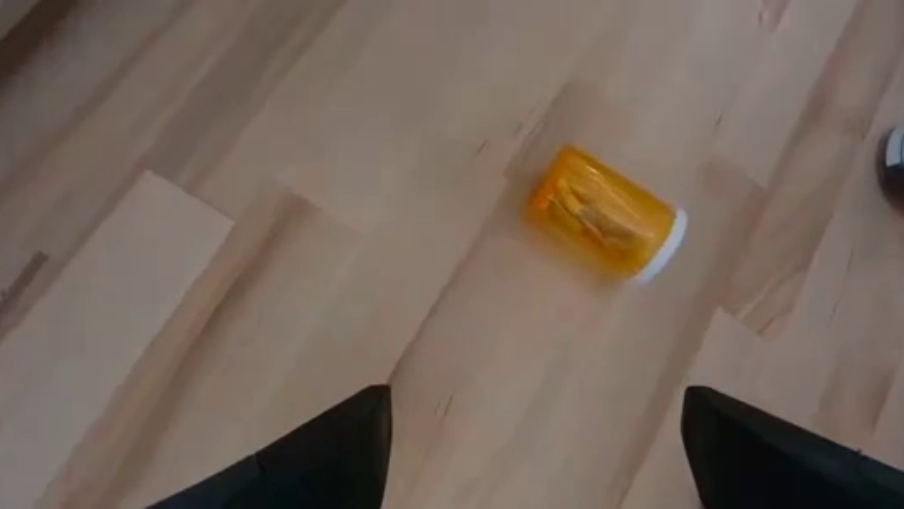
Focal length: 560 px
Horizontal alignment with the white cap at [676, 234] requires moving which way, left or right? That's right.
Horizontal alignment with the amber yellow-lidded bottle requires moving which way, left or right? That's right.
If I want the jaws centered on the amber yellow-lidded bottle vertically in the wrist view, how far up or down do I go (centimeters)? That's 1.4cm up, gripper frame.
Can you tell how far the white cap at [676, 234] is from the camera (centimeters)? 26.0cm or so.
